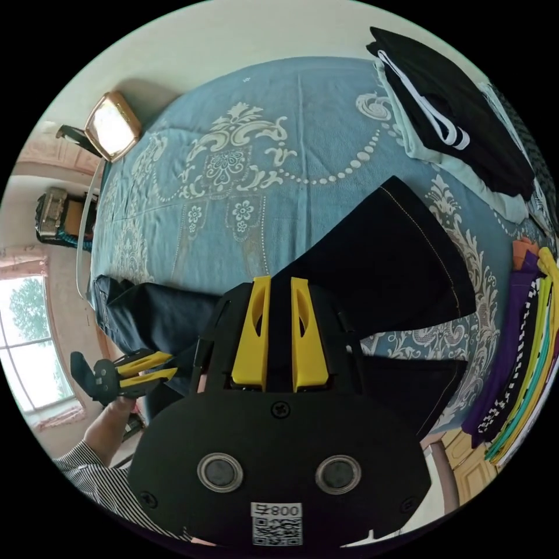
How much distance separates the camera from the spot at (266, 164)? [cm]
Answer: 24.1cm.
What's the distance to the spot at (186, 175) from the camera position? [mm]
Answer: 296mm.
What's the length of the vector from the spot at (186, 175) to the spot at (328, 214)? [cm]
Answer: 34.0cm.
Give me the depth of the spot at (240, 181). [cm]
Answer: 25.7cm.
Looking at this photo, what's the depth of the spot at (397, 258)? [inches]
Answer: 7.3in.
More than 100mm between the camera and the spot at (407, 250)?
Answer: Yes.
